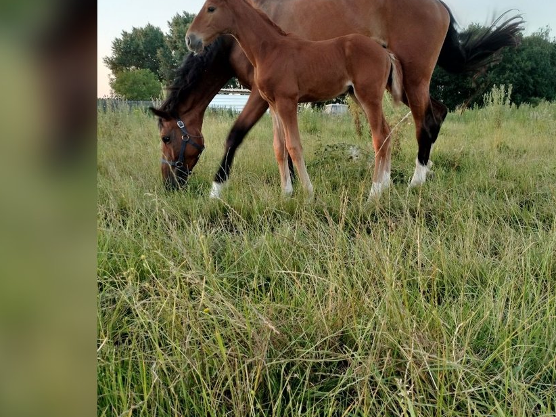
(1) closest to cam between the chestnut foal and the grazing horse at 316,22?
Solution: chestnut foal
